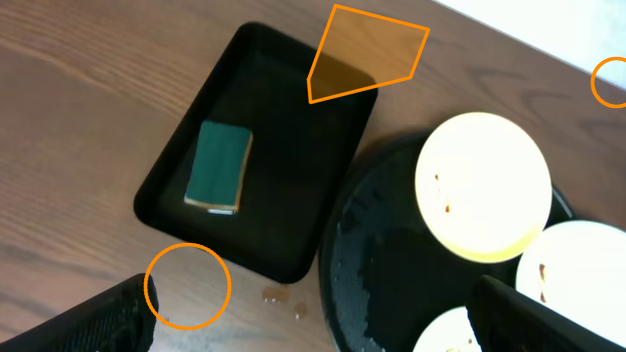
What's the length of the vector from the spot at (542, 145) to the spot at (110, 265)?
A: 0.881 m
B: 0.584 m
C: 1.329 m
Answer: B: 0.584 m
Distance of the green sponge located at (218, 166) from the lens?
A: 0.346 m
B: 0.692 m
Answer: A: 0.346 m
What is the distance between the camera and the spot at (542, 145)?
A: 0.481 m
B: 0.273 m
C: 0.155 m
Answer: A: 0.481 m
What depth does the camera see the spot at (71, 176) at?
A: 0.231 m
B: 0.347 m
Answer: B: 0.347 m
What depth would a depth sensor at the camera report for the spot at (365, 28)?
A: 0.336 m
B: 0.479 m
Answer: B: 0.479 m
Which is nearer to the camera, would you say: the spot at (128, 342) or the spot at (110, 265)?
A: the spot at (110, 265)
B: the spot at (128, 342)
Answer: B: the spot at (128, 342)
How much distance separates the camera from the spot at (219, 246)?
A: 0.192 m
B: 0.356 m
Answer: B: 0.356 m
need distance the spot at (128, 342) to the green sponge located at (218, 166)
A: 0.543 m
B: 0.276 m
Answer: B: 0.276 m
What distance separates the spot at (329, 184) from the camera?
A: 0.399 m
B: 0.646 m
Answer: A: 0.399 m
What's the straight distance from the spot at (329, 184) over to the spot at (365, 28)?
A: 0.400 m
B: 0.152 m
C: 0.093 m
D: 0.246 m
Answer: D: 0.246 m
